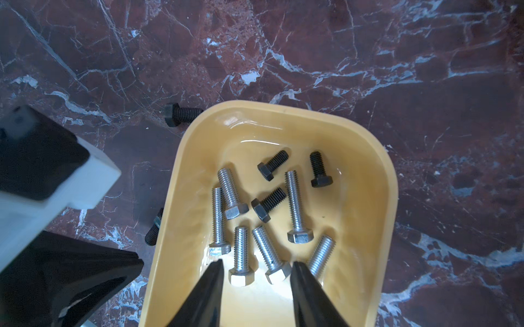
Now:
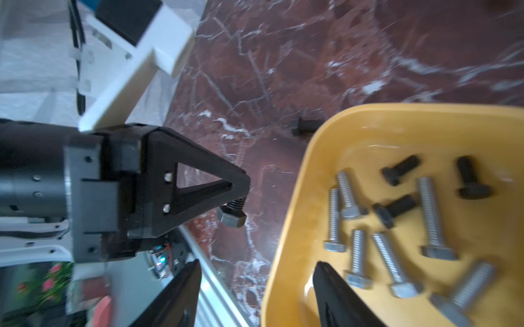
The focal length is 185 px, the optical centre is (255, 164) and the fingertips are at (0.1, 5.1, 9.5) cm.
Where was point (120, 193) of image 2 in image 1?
out of view
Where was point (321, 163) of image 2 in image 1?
[199, 160]
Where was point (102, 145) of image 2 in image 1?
out of view
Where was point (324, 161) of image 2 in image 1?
[202, 157]
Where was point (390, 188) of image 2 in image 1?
[265, 182]
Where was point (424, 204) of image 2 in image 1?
[291, 196]
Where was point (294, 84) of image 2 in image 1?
[167, 58]
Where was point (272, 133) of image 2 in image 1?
[142, 121]
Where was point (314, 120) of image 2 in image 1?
[194, 108]
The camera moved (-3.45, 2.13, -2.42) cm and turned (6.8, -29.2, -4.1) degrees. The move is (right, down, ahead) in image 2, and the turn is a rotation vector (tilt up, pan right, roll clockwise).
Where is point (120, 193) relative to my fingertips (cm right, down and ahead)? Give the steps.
Match in image 1: out of view, so can't triangulate
Depth ~ 9.8 cm
Right of the camera = (x - centre x) * depth / focal length = (120 - 255) * 9.8 / 185 = -7.2 cm
Down from the camera = (y - centre y) * depth / focal length = (193 - 164) * 9.8 / 185 = 1.5 cm
Offset = (right, down, depth) - fingertips = (-7.2, 1.5, 9.8) - (0.1, 5.1, 9.5) = (-7.3, -3.6, 0.3) cm
Between the fingers? no
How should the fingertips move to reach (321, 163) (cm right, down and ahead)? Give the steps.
Match in image 1: (199, 160)
Lens distortion: small
Corrected for the turn = (199, 160) rotated by (-6.8, 29.2, 4.1) degrees = (295, 182)
Shift in x = 295 - 321 = -26 px
Pixels from centre = 295 - 255 = 40 px
Depth = (focal length * move right - pixels from centre * move ahead) / shift = (185 * (-3.45) - 40 * (-2.42)) / (-26) = (-638.25 - (-96.8)) / (-26) = -541.45 / (-26) = 20.8 cm
Right of the camera = (x - centre x) * depth / focal length = (321 - 255) * 20.8 / 185 = 7.4 cm
Down from the camera = (y - centre y) * depth / focal length = (163 - 164) * 20.8 / 185 = -0.1 cm
Offset = (right, down, depth) - fingertips = (7.4, -0.1, 20.8) - (0.1, 5.1, 9.5) = (7.3, -5.2, 11.3) cm
Between the fingers? no
